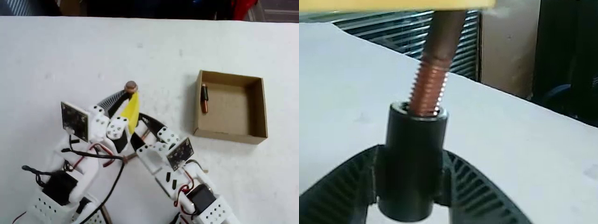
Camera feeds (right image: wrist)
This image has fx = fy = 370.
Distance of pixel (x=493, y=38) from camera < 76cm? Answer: no
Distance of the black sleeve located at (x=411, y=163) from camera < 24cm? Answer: yes
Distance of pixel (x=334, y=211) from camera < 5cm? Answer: no
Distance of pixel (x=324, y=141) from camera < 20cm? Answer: no
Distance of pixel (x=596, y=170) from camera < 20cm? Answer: no
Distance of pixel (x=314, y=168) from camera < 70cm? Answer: yes
